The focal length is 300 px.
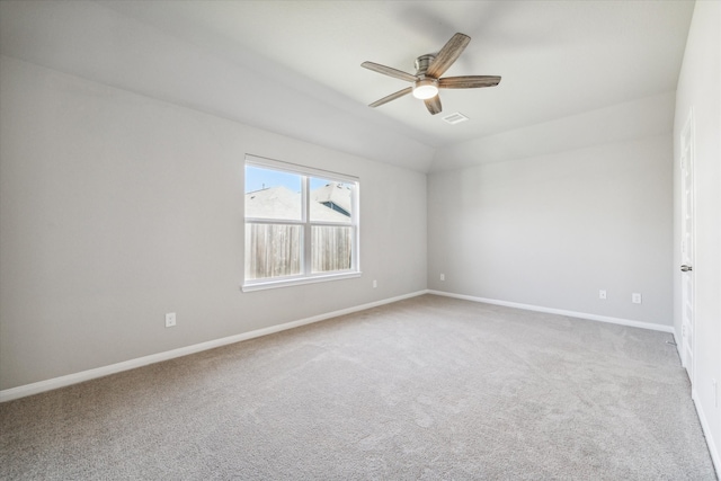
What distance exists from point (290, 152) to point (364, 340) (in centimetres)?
246

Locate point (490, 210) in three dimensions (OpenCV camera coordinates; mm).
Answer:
(2228, -521, 5148)

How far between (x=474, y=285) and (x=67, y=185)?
213 inches

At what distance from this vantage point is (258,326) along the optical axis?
350 cm

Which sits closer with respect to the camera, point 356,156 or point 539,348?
point 539,348

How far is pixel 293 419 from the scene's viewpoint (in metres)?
1.91

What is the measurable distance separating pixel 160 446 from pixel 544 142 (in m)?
5.28

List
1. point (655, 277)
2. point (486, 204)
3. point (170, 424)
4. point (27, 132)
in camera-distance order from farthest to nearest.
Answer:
point (486, 204) → point (655, 277) → point (27, 132) → point (170, 424)

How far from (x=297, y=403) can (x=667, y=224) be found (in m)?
4.62

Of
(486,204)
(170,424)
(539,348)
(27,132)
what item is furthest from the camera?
(486,204)

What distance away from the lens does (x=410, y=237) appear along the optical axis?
18.5 ft

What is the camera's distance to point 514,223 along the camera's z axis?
4875mm

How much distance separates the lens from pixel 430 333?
357 centimetres

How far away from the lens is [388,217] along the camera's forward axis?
522 cm

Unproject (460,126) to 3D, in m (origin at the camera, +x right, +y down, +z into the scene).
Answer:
(1.41, -1.61, 4.27)

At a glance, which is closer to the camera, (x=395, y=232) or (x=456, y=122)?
(x=456, y=122)

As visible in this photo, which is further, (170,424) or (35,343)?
(35,343)

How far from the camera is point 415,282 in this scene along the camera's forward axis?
18.9ft

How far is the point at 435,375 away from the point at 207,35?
10.8ft

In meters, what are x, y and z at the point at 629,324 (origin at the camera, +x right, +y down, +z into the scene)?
(3.43, 1.08, 3.84)

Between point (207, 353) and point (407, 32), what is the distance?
3.37 meters

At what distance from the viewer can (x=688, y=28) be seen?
7.22 ft

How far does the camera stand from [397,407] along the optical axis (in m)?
2.05
